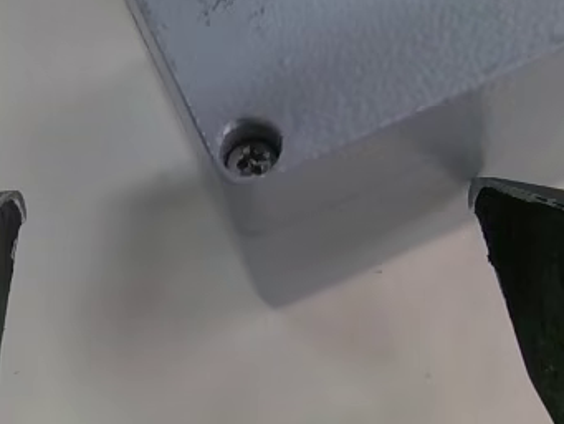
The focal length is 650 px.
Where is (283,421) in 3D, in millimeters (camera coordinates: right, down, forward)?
(0, 40, 127)

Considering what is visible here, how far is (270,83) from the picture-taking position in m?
0.084

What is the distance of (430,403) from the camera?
12.4 cm

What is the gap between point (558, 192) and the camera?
0.296 feet

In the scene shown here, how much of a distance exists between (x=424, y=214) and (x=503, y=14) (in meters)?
0.041

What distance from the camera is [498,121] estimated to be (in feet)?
0.316

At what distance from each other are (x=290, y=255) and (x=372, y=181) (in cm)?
2.1

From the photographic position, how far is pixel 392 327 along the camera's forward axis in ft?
0.428

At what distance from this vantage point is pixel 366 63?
3.33 inches

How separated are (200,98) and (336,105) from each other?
17 millimetres

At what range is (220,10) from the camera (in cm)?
9.0

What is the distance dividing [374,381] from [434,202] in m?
0.037

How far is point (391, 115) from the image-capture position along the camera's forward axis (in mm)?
81

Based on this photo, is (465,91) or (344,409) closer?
(465,91)

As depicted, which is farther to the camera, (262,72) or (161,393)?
(161,393)

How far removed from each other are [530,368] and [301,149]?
1.70 inches

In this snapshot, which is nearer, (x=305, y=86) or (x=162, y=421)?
(x=305, y=86)

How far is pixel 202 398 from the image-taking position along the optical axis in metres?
0.130

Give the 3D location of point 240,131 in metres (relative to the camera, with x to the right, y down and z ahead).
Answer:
(-0.005, -0.010, 0.082)

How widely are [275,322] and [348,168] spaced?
5.5 centimetres

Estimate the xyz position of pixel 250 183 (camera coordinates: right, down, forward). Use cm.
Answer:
(-0.4, -0.4, 8.1)
